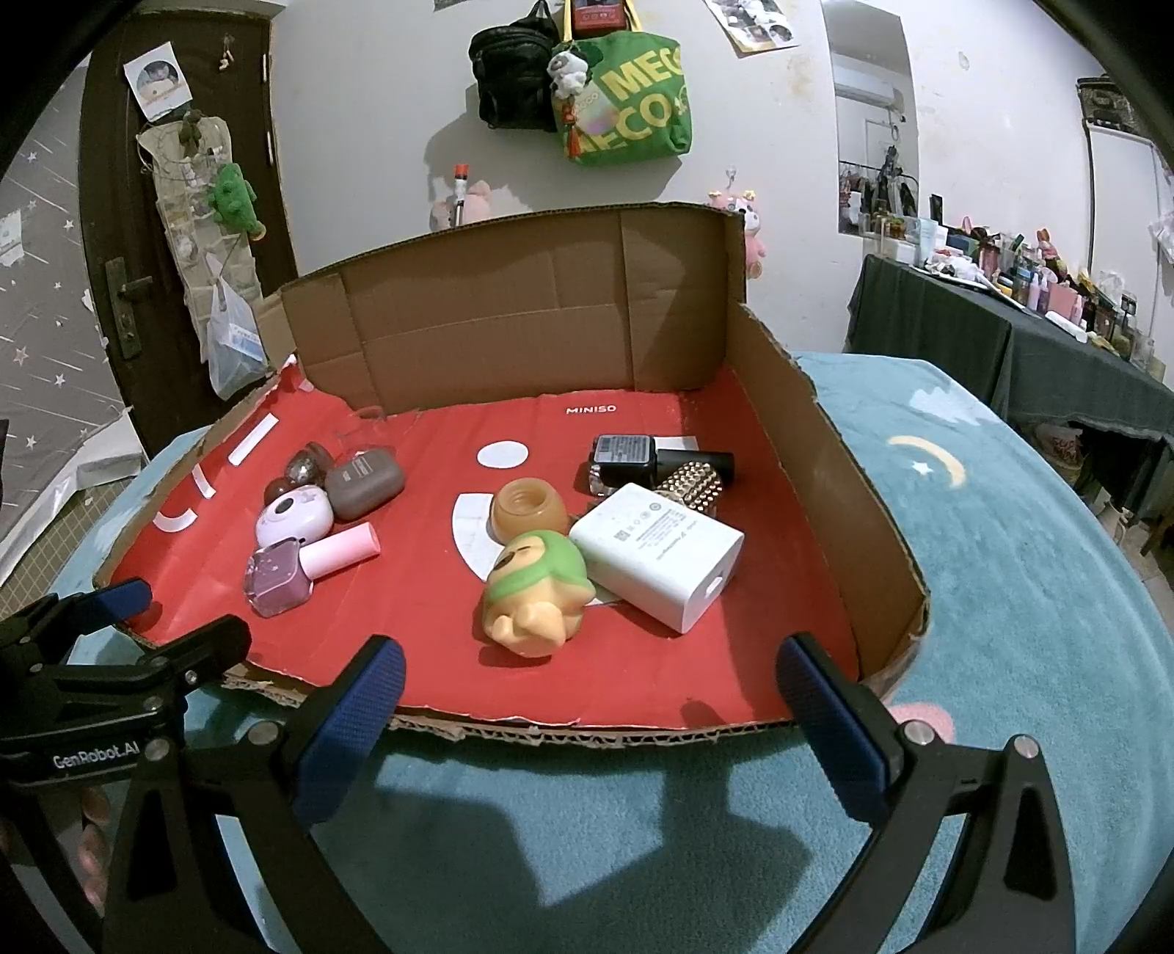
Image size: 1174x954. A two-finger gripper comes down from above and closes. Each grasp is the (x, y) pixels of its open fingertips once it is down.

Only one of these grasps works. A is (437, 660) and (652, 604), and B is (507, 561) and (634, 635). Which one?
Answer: B

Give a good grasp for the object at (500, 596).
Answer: [[502, 545], [589, 709]]

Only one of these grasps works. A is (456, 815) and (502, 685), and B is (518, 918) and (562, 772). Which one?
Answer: A

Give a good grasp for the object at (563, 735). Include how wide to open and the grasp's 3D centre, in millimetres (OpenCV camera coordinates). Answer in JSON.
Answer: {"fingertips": [[555, 804], [571, 712]], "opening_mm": 32, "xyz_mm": [-8, 77, 124]}

